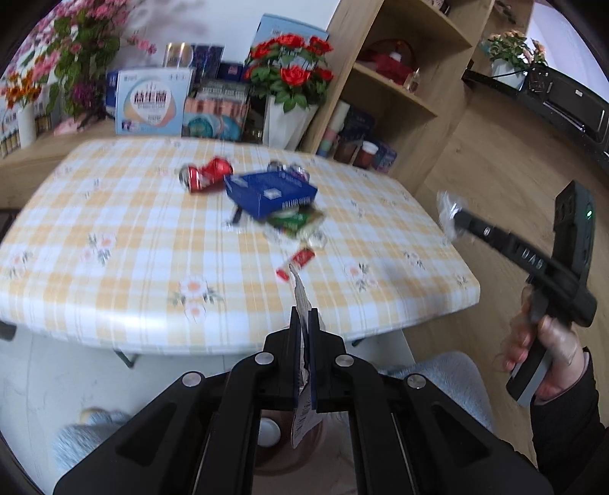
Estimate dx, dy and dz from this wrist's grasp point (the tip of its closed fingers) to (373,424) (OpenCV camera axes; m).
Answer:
(0.018, 0.008, -0.085)

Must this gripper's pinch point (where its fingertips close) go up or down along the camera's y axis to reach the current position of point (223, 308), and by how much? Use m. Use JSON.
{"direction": "down", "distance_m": 0.036}

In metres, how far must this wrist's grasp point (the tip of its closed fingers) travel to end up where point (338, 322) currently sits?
0.22

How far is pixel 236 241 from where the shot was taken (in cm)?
37.0

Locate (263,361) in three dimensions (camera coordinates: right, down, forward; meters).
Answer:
(-0.014, 0.038, 0.076)

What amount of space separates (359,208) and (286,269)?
319 mm

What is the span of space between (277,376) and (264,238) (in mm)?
334

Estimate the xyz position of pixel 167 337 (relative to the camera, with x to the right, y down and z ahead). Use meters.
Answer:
(-0.165, 0.103, 0.237)

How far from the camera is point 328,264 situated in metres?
0.41

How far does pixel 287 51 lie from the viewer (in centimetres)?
46.5

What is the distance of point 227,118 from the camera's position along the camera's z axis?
0.59 m

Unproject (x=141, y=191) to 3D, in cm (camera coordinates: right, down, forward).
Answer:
(-31.9, -12.2, 37.0)

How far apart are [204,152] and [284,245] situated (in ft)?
1.22

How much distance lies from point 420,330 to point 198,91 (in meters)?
1.28

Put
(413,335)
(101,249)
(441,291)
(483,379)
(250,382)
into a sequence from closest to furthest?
(250,382)
(101,249)
(441,291)
(483,379)
(413,335)

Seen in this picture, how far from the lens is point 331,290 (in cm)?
36.6

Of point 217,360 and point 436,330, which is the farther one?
point 436,330

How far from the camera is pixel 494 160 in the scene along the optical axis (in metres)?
0.59

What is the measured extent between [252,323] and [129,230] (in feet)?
0.83

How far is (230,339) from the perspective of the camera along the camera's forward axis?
270 mm

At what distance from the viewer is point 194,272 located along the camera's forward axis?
0.30 meters

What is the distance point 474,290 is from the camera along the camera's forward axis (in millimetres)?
544

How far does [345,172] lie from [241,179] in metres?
0.43

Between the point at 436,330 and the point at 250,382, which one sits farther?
the point at 436,330

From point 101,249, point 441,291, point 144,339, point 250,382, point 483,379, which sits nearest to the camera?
point 250,382

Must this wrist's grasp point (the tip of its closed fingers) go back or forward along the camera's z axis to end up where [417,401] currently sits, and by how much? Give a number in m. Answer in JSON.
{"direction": "back", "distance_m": 0.079}

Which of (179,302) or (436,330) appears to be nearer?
(179,302)
